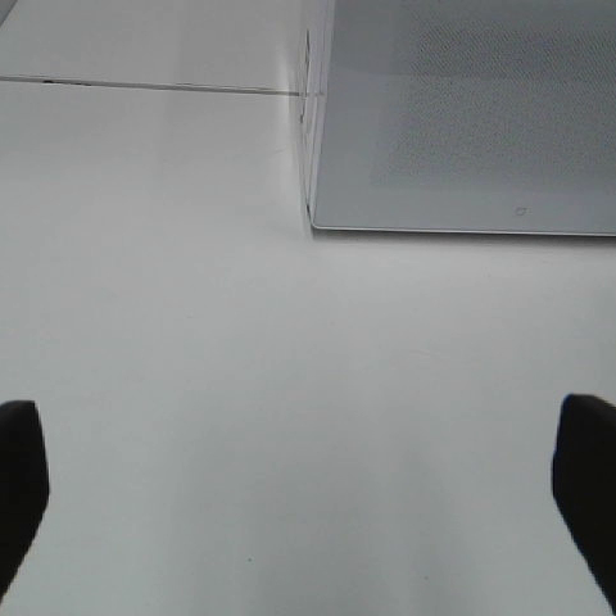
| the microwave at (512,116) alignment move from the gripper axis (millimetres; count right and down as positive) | 156, -20 |
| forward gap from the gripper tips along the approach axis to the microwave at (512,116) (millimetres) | 370 |
